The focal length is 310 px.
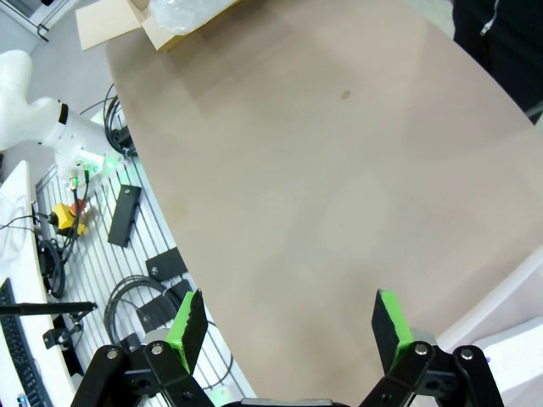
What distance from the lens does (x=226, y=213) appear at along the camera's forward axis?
1.541 ft

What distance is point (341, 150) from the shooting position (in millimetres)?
440

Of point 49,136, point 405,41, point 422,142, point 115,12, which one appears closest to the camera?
point 422,142

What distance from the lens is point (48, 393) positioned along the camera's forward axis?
0.590 m

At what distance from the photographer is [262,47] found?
52.1 cm

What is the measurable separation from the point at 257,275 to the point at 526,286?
15.83 inches

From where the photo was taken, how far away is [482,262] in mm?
351

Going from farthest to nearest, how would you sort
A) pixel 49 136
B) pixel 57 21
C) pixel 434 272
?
pixel 57 21
pixel 49 136
pixel 434 272

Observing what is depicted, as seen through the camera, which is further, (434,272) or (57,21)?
(57,21)

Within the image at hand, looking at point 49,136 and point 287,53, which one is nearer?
point 287,53

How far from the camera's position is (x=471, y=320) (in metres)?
0.339

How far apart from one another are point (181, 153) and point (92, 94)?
215.3 cm

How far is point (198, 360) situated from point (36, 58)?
4.196 metres

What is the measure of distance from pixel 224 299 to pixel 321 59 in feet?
1.385

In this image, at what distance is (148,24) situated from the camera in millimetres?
481

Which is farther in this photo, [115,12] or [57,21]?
[57,21]

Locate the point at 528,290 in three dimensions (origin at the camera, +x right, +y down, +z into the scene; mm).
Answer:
(367, 114, 320)

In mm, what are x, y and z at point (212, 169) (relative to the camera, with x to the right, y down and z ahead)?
(-97, -68, 493)

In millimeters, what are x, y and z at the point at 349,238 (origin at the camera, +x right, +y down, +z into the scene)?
(106, 38, 411)

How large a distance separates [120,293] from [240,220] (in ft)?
1.257

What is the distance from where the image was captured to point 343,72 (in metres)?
0.465

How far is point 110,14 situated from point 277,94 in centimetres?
45.4

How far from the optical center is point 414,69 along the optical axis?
433mm
